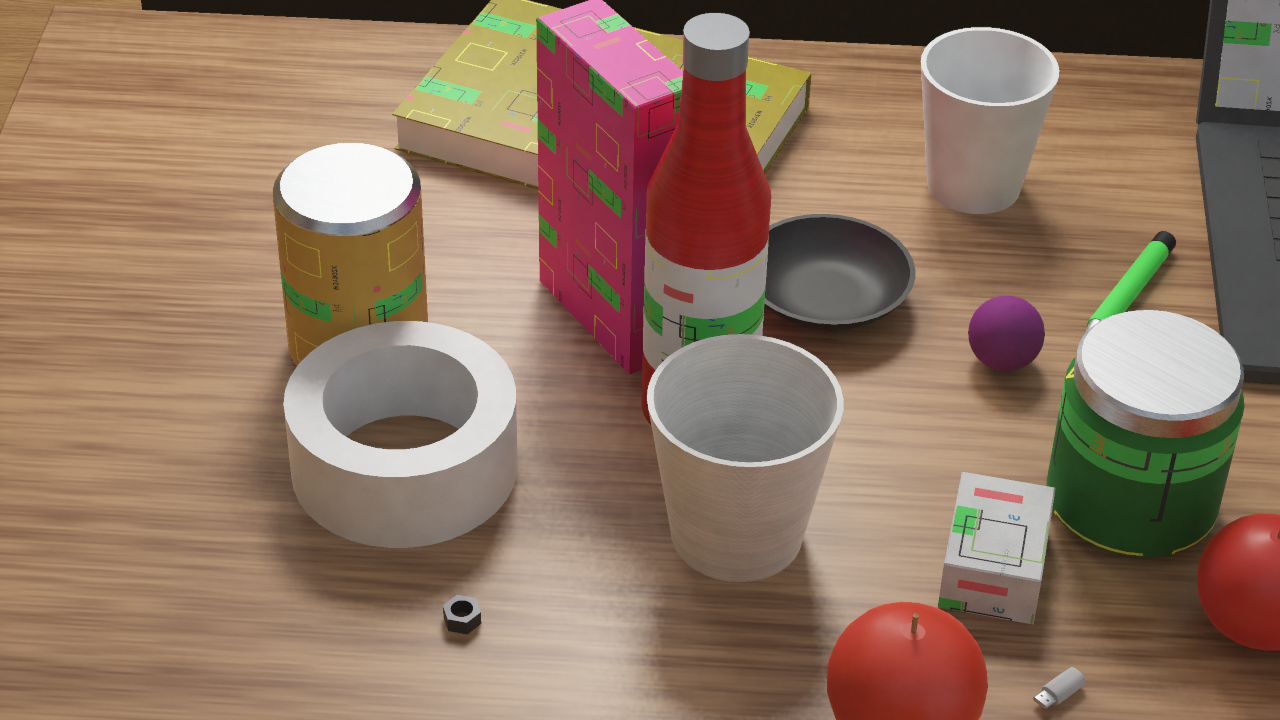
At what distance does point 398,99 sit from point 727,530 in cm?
44.1

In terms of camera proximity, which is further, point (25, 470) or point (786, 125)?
point (786, 125)

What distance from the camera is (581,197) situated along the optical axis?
4.102 feet

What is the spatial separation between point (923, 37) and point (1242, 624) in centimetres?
76.2

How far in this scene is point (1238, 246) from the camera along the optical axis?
1350 millimetres

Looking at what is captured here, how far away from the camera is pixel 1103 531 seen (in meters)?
1.174

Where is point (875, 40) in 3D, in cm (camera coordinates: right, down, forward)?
(17.3, -23.4, 178.7)

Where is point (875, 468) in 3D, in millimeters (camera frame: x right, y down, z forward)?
(119, 55, 1229)

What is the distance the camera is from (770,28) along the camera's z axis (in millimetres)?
1785

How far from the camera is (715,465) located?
110.2 cm

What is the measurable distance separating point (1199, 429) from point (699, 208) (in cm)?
25.4

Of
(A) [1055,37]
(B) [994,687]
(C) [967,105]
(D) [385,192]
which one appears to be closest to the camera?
(B) [994,687]

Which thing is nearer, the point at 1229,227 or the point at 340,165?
the point at 340,165

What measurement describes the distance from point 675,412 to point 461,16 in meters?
0.701

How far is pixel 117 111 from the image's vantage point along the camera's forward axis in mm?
1446

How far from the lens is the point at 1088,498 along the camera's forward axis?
3.833 ft

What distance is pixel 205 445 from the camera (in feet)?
4.045

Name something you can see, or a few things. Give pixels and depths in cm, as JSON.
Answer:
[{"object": "nut", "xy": [462, 607], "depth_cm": 114.8}, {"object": "bowl", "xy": [835, 272], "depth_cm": 133.9}]
